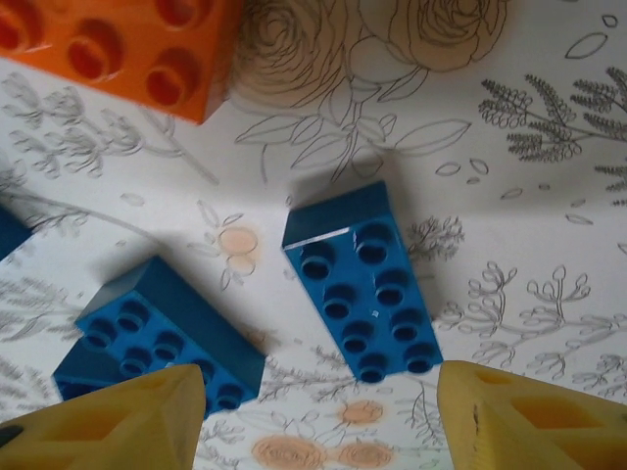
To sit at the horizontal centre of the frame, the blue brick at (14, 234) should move right.
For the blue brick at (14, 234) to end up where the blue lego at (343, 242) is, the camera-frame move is 0.107 m to the right, 0.002 m down and 0.022 m back.
